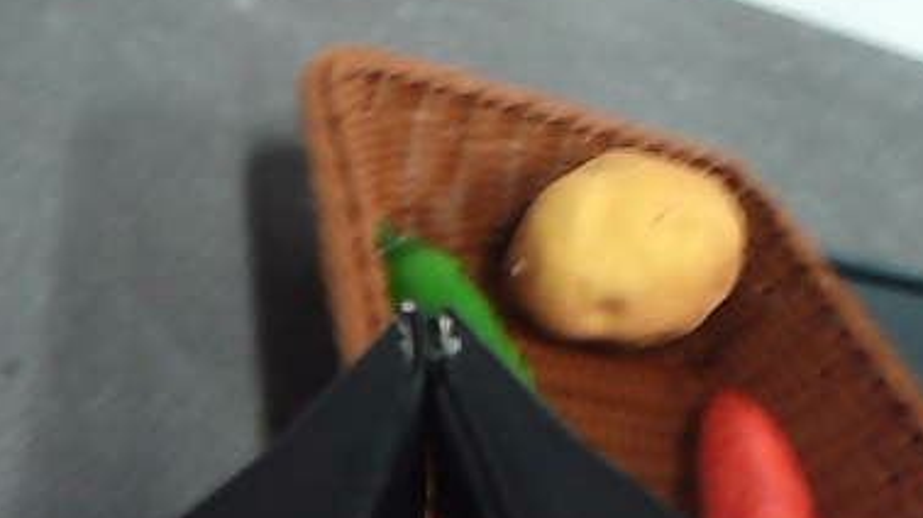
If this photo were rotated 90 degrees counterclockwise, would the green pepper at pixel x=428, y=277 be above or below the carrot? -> below
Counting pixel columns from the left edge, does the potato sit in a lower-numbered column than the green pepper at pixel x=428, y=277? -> no
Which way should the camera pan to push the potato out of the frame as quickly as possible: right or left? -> left
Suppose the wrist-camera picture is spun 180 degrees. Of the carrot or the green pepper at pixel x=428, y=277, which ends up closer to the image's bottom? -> the green pepper
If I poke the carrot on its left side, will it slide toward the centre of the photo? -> no
